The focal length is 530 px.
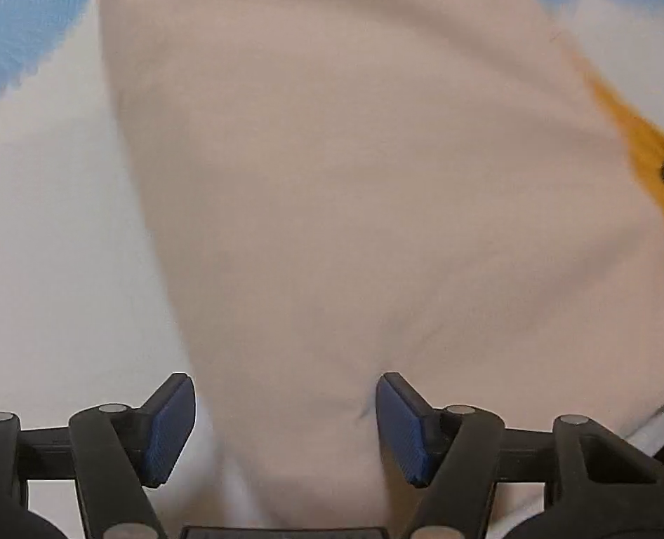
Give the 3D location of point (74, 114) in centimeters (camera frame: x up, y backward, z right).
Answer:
(9.0, -26.4, -14.8)

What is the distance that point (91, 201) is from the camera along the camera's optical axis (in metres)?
0.238

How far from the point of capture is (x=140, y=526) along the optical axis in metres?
0.063

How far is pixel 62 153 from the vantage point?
0.249 meters

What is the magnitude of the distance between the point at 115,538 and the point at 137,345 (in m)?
0.160

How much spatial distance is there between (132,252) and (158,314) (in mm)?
34

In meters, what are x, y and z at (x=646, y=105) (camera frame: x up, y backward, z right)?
(0.152, -0.409, 0.300)

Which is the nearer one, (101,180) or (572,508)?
(572,508)

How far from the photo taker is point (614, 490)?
0.229ft

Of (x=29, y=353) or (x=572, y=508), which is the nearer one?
(x=572, y=508)

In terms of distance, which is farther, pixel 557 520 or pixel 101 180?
pixel 101 180

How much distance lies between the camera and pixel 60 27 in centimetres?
31.0

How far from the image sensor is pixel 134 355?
0.209 metres

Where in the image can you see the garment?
(359, 183)

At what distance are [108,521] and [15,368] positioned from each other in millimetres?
168

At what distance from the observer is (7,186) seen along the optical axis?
0.762 ft

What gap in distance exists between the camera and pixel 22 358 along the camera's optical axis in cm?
19.6

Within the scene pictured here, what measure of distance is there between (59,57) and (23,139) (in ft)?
0.247
